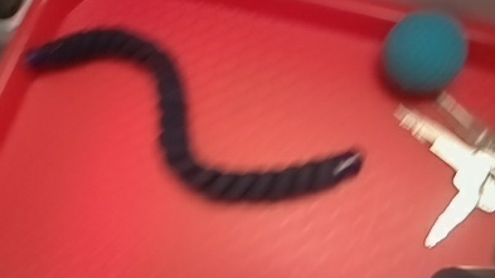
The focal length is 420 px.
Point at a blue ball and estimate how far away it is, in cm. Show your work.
Location: (425, 47)
Edge pixels: (383, 52), (466, 52)
Apparent span = 466 - 383 = 83 px
Actual span: about 4.0 cm
Depth = focal length * actual span / apparent span = 420 * 4.0 / 83 = 20.2 cm
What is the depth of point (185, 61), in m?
0.25
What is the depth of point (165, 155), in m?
0.22
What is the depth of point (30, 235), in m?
0.23
